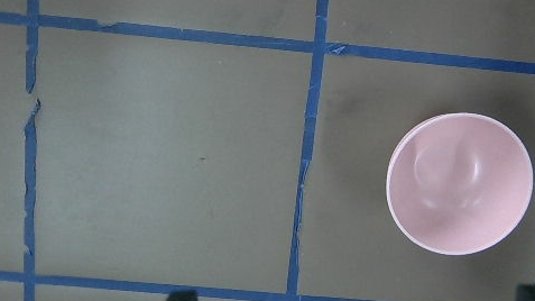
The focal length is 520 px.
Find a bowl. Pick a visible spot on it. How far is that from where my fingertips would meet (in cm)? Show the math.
Where the fingertips would meet: pixel (353, 299), depth ≈ 16.0 cm
Bowl: pixel (461, 169), depth ≈ 47.3 cm
Forward = object depth − fingertip depth = 47.3 − 16.0 = 31.3 cm
Right of the fingertips ≈ 12.1 cm
Down from the fingertips ≈ -0.6 cm
Total distance = √(forward² + right² + down²) = √(31.3² + 12.1² + (-0.6)²) = 33.6 cm
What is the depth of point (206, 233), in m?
0.48
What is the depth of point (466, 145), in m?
0.47
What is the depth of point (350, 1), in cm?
44.5
